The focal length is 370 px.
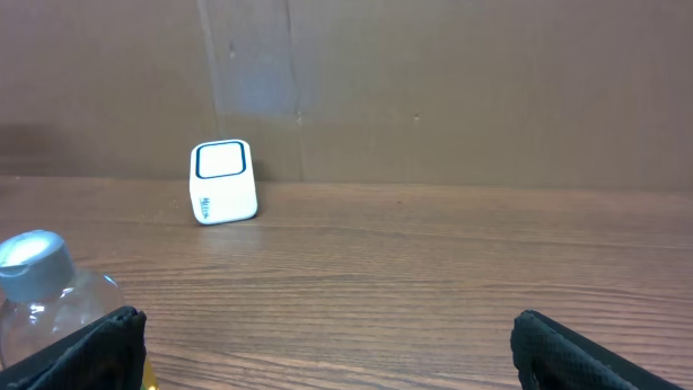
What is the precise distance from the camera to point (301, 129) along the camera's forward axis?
0.622 m

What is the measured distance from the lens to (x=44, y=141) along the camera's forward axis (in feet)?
2.350

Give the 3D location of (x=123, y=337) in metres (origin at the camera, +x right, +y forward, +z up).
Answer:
(-0.053, 0.085, -0.034)

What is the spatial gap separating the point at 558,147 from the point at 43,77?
35.68 inches

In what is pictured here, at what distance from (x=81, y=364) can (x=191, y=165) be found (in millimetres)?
504

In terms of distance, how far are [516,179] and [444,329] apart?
36.0 cm

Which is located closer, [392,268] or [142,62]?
[392,268]

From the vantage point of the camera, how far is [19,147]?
28.84 inches

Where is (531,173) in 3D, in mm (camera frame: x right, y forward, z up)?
(297, 595, 35)

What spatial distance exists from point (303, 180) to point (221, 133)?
0.550 feet

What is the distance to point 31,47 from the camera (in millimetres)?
637

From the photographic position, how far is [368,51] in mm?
555

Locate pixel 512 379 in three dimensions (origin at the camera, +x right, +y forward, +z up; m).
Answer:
(0.130, 0.287, -0.144)

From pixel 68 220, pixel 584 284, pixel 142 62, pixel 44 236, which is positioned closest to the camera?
pixel 44 236

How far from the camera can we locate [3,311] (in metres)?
0.187

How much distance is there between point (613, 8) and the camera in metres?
0.488

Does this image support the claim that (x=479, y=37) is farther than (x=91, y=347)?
Yes

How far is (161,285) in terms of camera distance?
40.4cm

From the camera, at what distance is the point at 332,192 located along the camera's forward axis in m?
0.611

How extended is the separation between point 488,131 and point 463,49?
0.132m

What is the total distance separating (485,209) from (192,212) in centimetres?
44.4

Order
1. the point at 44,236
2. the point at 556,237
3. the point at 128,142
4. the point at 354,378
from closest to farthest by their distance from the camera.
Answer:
1. the point at 44,236
2. the point at 354,378
3. the point at 556,237
4. the point at 128,142

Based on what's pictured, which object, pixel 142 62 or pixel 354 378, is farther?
pixel 142 62
